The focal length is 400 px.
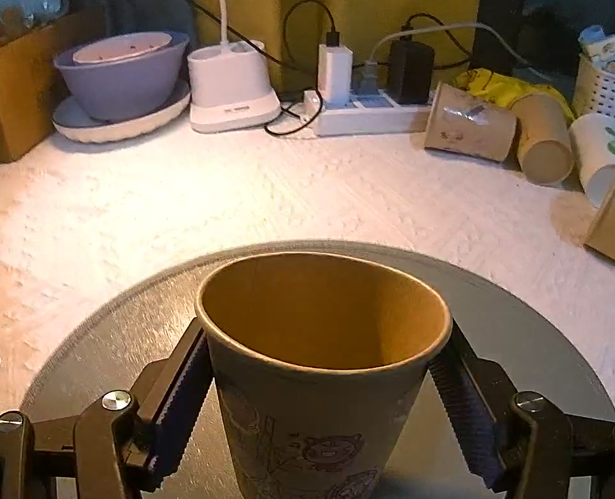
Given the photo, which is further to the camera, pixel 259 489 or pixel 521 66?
pixel 521 66

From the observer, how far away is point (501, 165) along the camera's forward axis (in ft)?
1.159

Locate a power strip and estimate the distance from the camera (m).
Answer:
(364, 113), 0.386 m

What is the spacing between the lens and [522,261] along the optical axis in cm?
25.1

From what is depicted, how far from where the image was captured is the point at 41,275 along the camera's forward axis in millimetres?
236

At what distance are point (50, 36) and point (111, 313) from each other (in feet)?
1.265

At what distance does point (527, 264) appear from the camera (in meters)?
0.249

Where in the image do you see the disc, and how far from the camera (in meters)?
(520, 325), 0.207 meters

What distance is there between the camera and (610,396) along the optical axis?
0.163 metres

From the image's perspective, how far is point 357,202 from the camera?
1.006ft

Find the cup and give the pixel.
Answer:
(321, 409)

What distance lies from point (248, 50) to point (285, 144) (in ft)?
0.449

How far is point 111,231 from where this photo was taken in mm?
273

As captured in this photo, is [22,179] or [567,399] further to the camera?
[22,179]

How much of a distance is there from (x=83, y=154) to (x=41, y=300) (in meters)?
0.202

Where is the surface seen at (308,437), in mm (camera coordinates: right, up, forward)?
(0, -46, 87)

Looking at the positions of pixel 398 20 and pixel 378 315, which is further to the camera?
pixel 398 20

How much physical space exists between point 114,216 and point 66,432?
0.248 m

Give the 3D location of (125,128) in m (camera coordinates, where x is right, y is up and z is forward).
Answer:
(-0.191, 0.123, 0.366)

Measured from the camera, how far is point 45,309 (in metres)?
0.214
